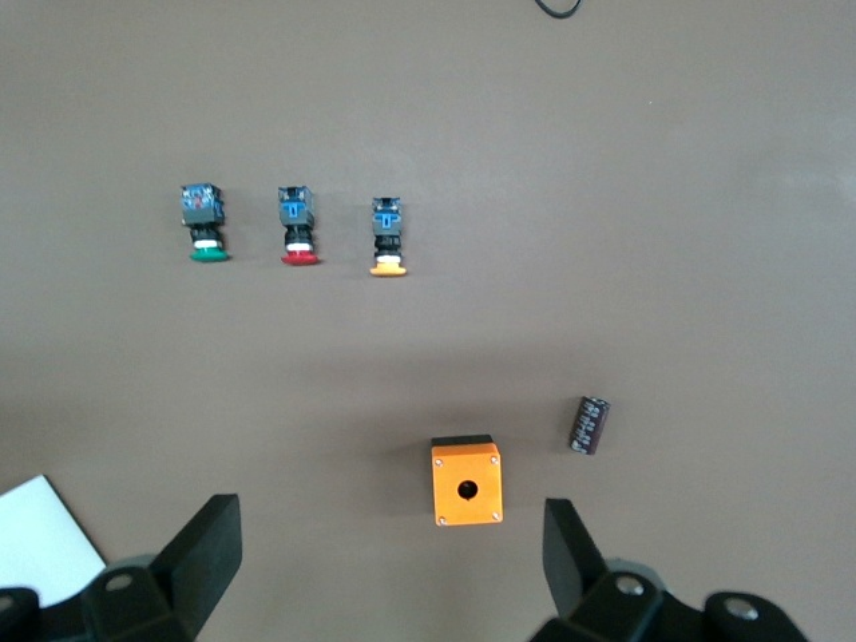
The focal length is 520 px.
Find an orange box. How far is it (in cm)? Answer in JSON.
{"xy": [464, 462], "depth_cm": 54.6}
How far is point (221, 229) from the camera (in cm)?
57.2
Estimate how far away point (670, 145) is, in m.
0.57
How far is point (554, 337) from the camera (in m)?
0.59
